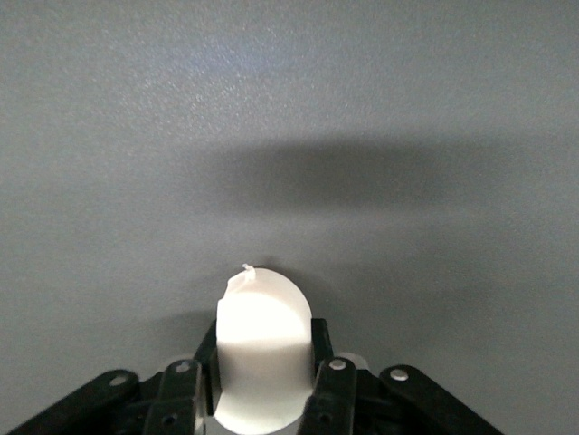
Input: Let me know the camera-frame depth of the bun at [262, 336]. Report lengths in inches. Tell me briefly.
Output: Looks like 5.4 in.
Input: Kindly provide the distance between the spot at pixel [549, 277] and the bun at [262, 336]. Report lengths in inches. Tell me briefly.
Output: Straight line: 5.3 in.
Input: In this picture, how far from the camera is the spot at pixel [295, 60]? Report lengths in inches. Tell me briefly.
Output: Roughly 5.5 in from the viewpoint.
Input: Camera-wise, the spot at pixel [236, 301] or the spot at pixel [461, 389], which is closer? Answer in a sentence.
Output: The closer one is the spot at pixel [236, 301].
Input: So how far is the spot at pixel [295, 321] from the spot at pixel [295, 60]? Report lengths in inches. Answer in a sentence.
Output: That's roughly 4.1 in.
